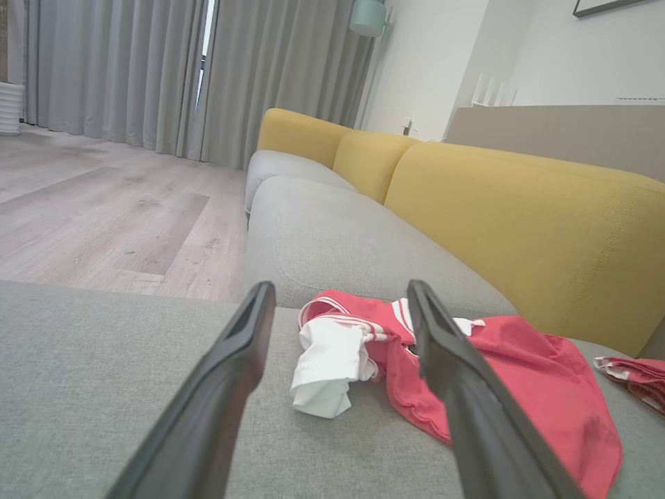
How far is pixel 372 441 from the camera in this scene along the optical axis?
0.757ft

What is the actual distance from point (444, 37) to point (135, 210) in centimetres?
197.5

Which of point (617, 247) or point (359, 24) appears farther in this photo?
point (359, 24)

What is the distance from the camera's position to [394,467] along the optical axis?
0.704 ft

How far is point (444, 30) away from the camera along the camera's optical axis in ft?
6.732

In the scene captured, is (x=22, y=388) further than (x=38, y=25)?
No

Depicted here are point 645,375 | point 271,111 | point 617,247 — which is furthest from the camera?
point 271,111

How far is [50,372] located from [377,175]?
165.6 cm

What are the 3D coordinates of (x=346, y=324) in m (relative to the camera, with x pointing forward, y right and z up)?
(0.264, 0.011, -0.059)

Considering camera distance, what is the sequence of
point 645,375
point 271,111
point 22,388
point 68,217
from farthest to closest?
1. point 271,111
2. point 68,217
3. point 645,375
4. point 22,388

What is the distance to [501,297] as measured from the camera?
74.9 cm

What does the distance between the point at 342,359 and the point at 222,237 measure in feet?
4.740

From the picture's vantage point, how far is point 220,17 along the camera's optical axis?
2977 millimetres

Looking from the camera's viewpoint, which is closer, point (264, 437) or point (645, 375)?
point (264, 437)

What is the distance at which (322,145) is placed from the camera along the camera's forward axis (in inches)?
105.02

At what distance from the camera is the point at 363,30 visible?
2.882m

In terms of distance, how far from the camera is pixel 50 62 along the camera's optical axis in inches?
109.45

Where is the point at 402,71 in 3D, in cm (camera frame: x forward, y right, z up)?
(256.7, 52.2, 132.7)

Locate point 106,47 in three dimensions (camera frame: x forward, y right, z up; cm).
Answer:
(287.7, -190.2, 170.2)

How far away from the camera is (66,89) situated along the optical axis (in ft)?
9.393

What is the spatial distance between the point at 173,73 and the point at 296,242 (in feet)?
10.055

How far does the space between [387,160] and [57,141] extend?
8.283 ft

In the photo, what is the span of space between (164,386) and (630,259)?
2.687 ft
